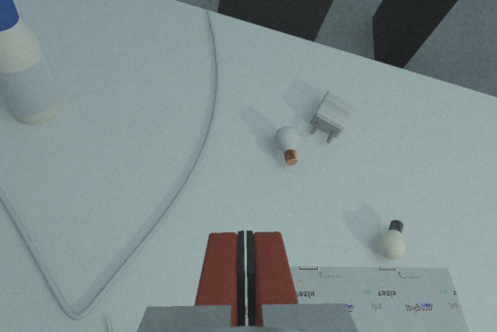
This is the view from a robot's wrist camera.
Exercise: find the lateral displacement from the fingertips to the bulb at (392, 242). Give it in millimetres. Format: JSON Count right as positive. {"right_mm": 132}
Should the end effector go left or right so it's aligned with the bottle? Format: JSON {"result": "left"}
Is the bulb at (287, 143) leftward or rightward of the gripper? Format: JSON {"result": "right"}
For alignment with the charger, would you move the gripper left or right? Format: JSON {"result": "right"}
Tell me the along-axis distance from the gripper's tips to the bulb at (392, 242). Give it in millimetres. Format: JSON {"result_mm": 150}
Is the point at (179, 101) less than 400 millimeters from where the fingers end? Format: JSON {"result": true}
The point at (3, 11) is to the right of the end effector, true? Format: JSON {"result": false}
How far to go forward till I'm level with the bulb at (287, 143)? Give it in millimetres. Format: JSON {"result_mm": 205}
